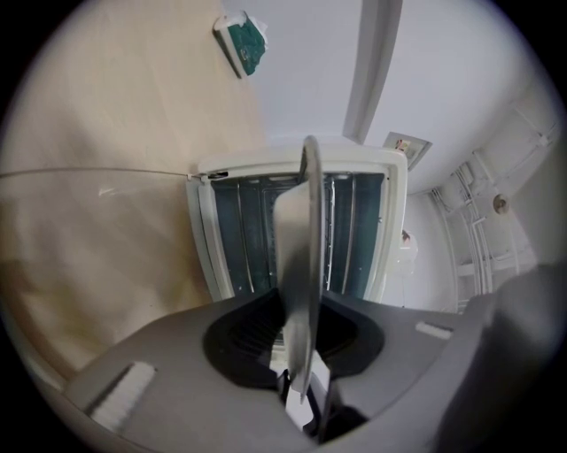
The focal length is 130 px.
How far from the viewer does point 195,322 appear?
4.9 cm

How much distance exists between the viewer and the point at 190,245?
149mm

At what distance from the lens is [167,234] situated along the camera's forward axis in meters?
0.118

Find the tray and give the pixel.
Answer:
[297, 257]

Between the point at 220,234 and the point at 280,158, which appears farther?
the point at 220,234

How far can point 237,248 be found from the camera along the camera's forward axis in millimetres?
211

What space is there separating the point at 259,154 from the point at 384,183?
14.4 cm

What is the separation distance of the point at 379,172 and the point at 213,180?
198 mm

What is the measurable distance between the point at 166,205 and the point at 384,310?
0.202 meters

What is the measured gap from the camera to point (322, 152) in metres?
0.122

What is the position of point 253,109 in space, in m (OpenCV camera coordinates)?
(-0.112, -0.414, 0.376)

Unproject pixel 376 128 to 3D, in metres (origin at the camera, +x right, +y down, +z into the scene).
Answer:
(0.694, -0.753, 0.775)

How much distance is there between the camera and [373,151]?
115 mm

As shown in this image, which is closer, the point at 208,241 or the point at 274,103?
the point at 208,241

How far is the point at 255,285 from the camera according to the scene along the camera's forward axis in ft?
0.790

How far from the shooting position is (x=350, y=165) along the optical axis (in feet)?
0.414

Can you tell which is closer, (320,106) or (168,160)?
(168,160)

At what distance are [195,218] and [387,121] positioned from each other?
4.230 ft
